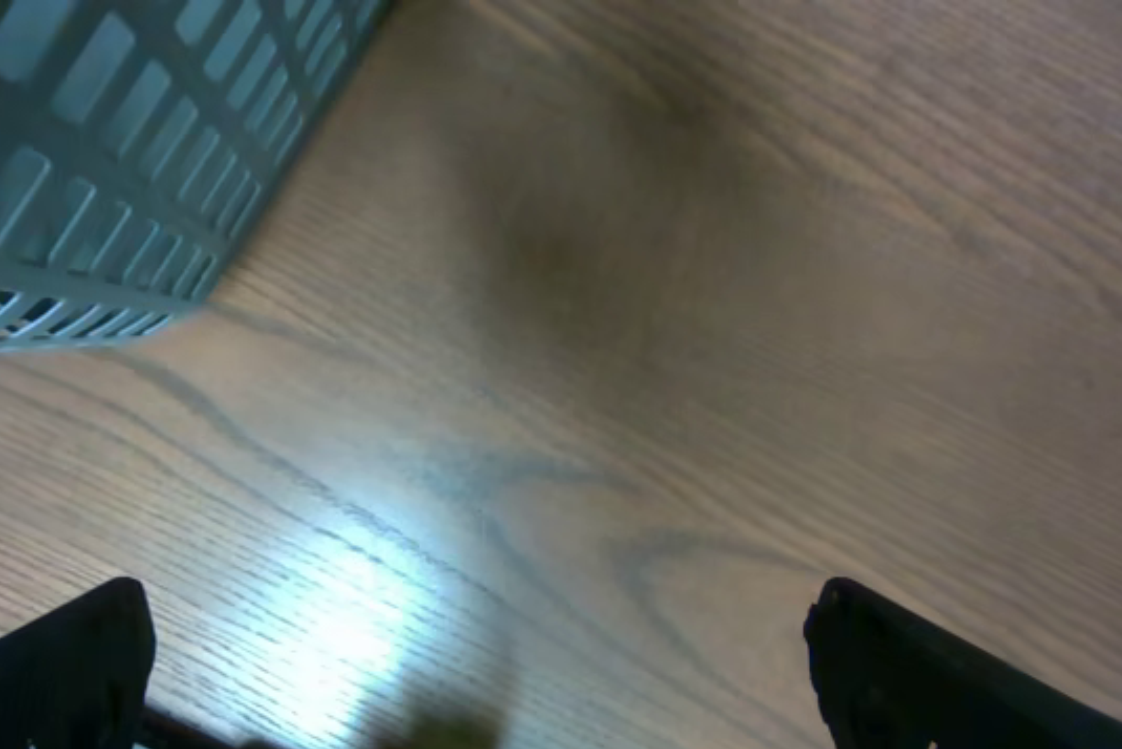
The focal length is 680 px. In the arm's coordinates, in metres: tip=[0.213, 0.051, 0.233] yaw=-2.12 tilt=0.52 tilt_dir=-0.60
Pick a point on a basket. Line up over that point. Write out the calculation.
Basket: pixel (53, 139)
Where the gripper would land: (460, 478)
Gap right in the picture ≈ -0.097 m
Gap up in the picture ≈ 0.093 m
Picture right, in the arm's axes = (cos(yaw), sin(yaw)) = (cos(-2.12), sin(-2.12)) = (-0.522, -0.853)
Picture up, in the arm's axes = (-sin(yaw), cos(yaw)) = (0.853, -0.522)
Move = gap right * picture right + gap up * picture up = -0.097 * (-0.522, -0.853) + 0.093 * (0.853, -0.522) = (0.130, 0.034) m
New position = tip + move = (0.213, 0.051) + (0.130, 0.034) = (0.343, 0.085) m
Length of the move = sqrt(0.130^2 + 0.034^2) = 0.134 m
Lined up to begin with (within 0.02 m)? 0.134 >= 0.02, so no
